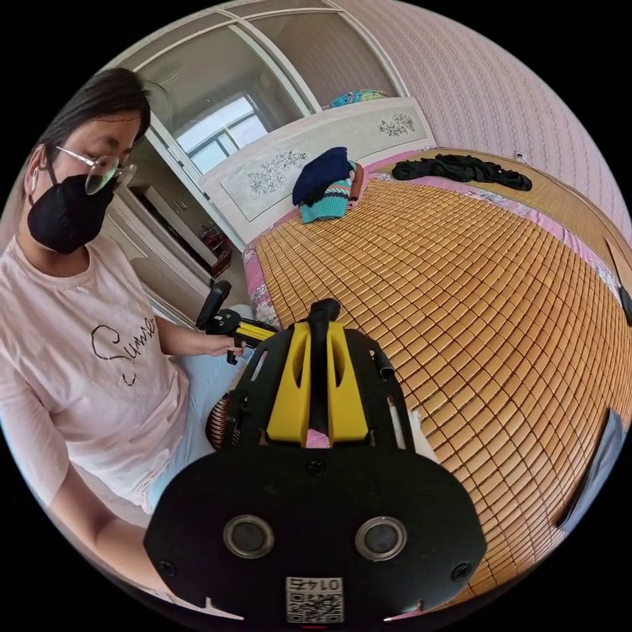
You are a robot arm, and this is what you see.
Please report the distance between the lens and point [395, 319]. Give it in centimeters. Digits only. 34.7
What depth does the camera see point [220, 181] at (centimeters)? Digits only. 84.3
does point [174, 299] exceed 80 cm in distance from the camera yes
If I drew a straight line from point [362, 396] to point [395, 319], how long would it be (centimeters)? Digits only. 31.2
Point [472, 395] vs point [291, 166], which is nearer the lens? point [472, 395]
Compare the depth of point [362, 396] and point [424, 375]. Which is farther? point [424, 375]
